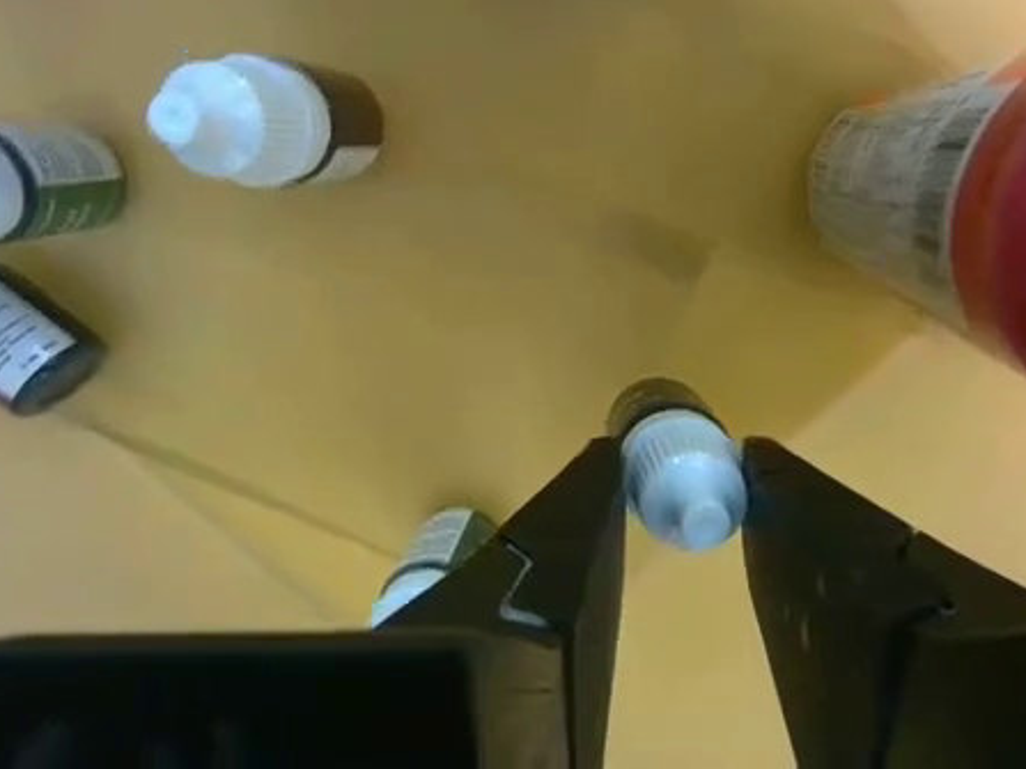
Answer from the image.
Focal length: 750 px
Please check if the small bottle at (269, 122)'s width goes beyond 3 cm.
No.

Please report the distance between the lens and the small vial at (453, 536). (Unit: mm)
146 mm.

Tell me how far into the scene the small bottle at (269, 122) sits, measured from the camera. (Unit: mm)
96 mm.

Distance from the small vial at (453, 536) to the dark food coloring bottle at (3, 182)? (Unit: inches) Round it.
4 in.

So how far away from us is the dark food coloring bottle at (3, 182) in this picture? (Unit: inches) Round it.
5 in.

